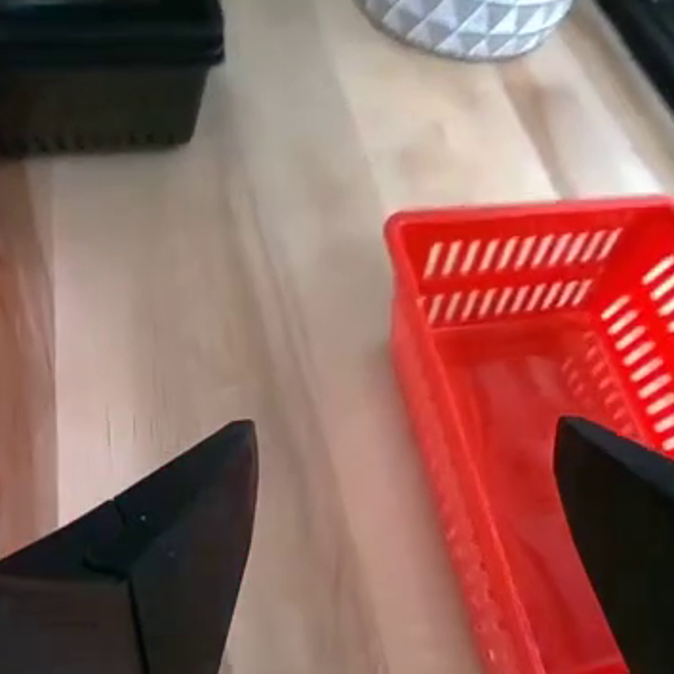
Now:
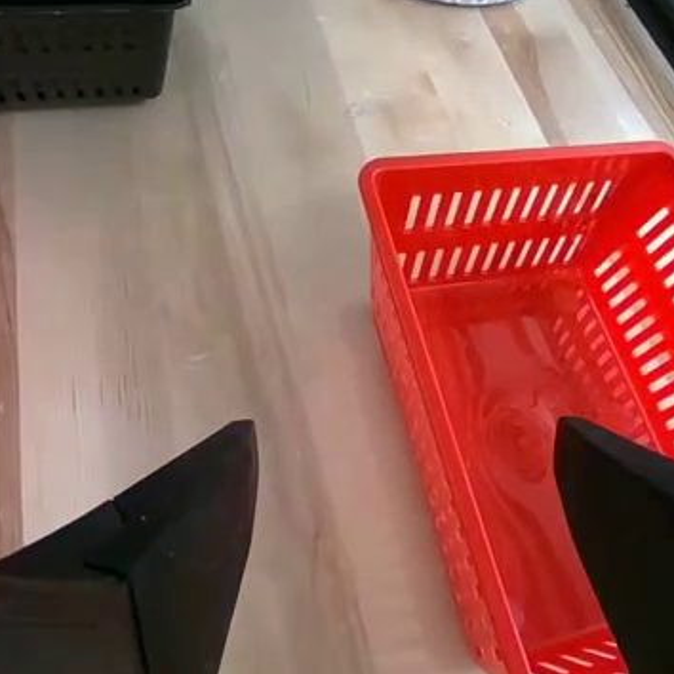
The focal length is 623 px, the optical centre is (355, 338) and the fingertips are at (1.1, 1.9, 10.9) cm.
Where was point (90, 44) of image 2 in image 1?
[128, 98]
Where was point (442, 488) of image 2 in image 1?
[461, 521]
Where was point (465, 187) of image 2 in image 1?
[482, 236]
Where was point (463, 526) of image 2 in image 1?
[482, 557]
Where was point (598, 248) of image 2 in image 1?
[606, 293]
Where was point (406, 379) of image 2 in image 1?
[425, 415]
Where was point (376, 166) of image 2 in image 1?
[401, 217]
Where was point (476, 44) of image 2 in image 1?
[488, 97]
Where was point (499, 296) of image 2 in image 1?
[513, 337]
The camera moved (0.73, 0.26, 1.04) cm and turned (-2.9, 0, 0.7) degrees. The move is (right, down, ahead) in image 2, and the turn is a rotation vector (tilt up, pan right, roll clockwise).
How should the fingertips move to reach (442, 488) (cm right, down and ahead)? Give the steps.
Same point in image 1: (461, 521)
Lens distortion: small
With the camera's turn undone = (461, 521) rotated by (2.9, 0, -0.7) degrees = (462, 486)
Disparity in x = 462 - 442 = 20 px
Pixels from centre = 462 - 355 = 107 px
Depth = (focal length · move right - pixels from centre · move ahead) / disparity = (623 · 0.73 - 107 · 1.04) / 20 = (454.79 - 111.28) / 20 = 343.51 / 20 = 17.2 cm
Right of the camera = (x - centre x) · depth / focal length = (442 - 355) · 17.2 / 623 = 2.4 cm
Down from the camera = (y - centre y) · depth / focal length = (488 - 338) · 17.2 / 623 = 4.1 cm
Offset = (right, down, depth) - fingertips = (2.4, 4.1, 17.2) - (1.1, 1.9, 10.9) = (1.3, 2.2, 6.3) cm
Between the fingers? no
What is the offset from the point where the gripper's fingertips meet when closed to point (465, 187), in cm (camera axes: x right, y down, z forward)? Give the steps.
Same point in image 1: (482, 236)
Lens distortion: small
With the camera's turn undone = (482, 236) rotated by (2.9, 0, -0.7) degrees = (482, 202)
Disparity in x = 482 - 465 = 17 px
Pixels from centre = 482 - 355 = 127 px
Depth = (focal length · move right - pixels from centre · move ahead) / disparity = (623 · 0.73 - 127 · 1.04) / 17 = (454.79 - 132.08) / 17 = 322.71 / 17 = 19.0 cm
Right of the camera = (x - centre x) · depth / focal length = (465 - 355) · 19.0 / 623 = 3.4 cm
Down from the camera = (y - centre y) · depth / focal length = (187 - 338) · 19.0 / 623 = -4.6 cm
Offset = (right, down, depth) - fingertips = (3.4, -4.6, 19.0) - (1.1, 1.9, 10.9) = (2.3, -6.5, 8.1) cm
Between the fingers? no
